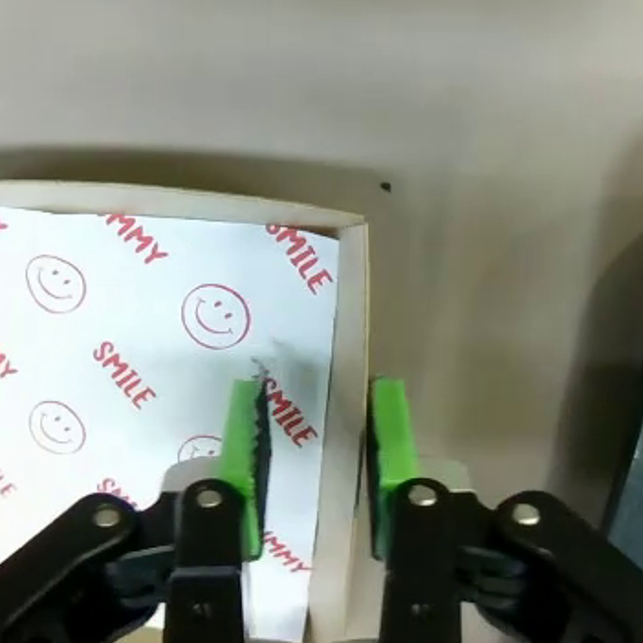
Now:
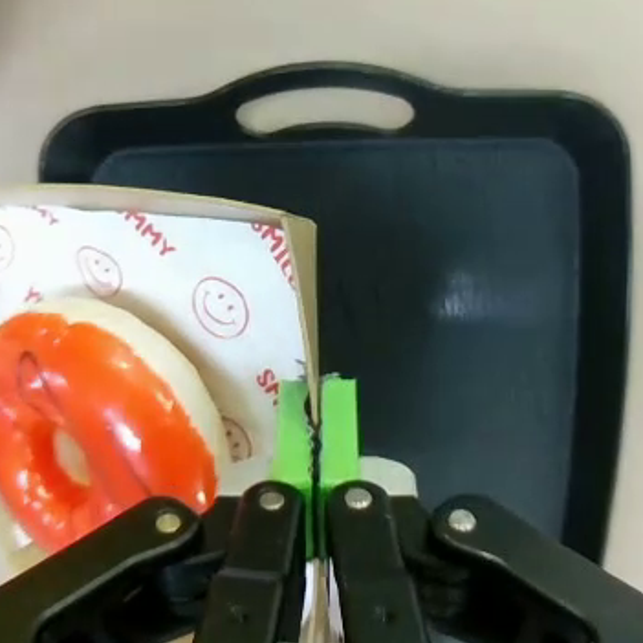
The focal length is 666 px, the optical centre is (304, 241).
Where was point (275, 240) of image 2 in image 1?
moved
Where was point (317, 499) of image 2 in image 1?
on the gripper
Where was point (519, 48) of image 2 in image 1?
out of view
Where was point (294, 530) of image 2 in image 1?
on the gripper
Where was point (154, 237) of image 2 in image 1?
moved
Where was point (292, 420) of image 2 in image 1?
moved
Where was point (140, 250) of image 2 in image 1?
moved
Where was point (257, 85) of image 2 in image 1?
out of view
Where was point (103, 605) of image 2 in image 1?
on the gripper
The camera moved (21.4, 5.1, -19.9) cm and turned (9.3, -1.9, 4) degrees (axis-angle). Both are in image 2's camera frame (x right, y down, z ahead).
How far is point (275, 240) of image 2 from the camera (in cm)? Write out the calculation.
Same point in image 1: it moved, so can't triangulate
Depth by eye: about 15.6 cm
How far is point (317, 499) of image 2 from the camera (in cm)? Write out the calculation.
Same point in image 1: it moves with the camera, so can't triangulate
Depth by eye: about 11.3 cm
